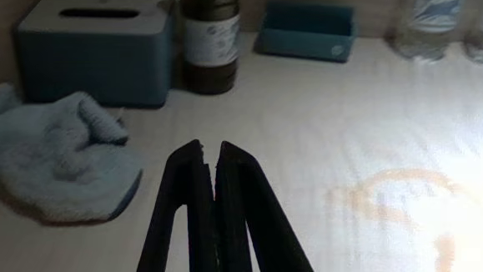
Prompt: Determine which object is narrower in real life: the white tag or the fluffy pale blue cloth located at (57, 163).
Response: white tag

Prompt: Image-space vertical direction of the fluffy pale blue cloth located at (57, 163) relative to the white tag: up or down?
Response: down

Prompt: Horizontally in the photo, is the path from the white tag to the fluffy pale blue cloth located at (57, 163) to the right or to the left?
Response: left

